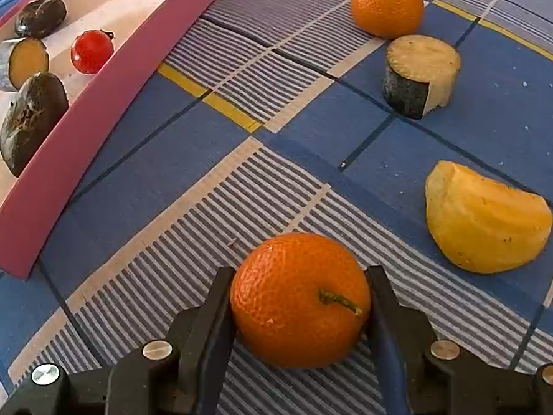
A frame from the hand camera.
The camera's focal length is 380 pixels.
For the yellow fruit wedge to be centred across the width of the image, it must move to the left.
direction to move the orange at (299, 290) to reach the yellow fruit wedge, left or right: right
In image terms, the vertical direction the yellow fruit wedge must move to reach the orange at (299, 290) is down.
